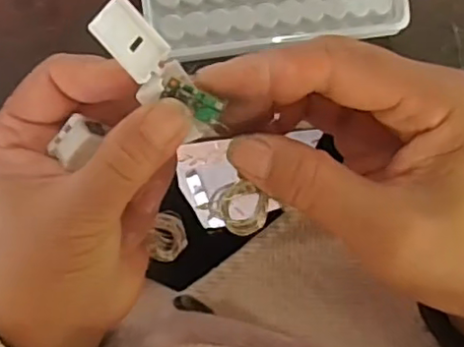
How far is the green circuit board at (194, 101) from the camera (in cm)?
21.5
